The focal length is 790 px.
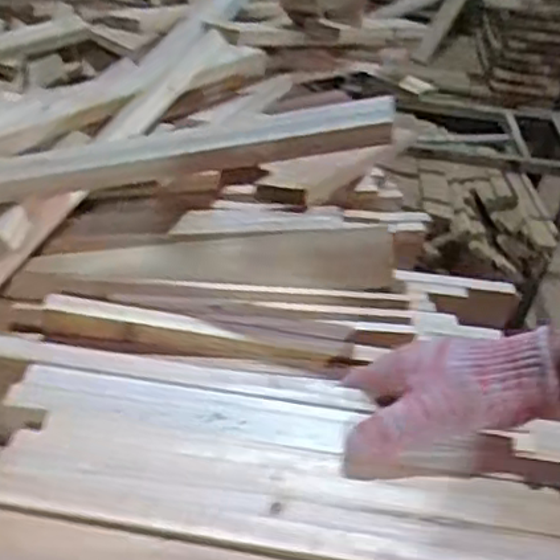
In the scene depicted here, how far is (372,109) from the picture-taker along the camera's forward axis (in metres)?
0.666

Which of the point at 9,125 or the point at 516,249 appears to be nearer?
the point at 9,125

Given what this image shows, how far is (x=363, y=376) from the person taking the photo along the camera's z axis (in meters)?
0.543

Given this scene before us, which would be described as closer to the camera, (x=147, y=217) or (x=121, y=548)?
(x=121, y=548)

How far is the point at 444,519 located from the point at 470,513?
18 millimetres

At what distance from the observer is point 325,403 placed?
53.4 cm

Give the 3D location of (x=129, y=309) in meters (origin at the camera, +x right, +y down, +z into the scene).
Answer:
(-0.128, 0.025, 0.667)

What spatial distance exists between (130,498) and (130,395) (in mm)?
88

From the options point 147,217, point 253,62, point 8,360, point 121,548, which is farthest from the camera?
point 253,62

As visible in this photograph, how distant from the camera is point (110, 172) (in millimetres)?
677

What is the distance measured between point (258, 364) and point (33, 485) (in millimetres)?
243

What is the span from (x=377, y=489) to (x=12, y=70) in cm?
122.2

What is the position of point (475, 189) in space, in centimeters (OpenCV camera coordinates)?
(52.2, -23.7, 214.9)

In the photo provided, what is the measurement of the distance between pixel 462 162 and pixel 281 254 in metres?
1.519

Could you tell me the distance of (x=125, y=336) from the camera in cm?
65.1

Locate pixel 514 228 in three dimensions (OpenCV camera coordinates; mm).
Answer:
(627, -135, 2149)

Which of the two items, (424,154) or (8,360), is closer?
(8,360)

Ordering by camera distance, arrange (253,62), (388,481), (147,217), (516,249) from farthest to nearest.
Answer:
1. (516,249)
2. (253,62)
3. (147,217)
4. (388,481)

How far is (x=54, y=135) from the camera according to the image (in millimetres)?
805

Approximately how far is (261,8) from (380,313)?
1.042 meters

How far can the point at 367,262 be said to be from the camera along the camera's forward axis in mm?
768

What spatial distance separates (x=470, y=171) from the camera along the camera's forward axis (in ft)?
6.991

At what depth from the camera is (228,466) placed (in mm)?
481
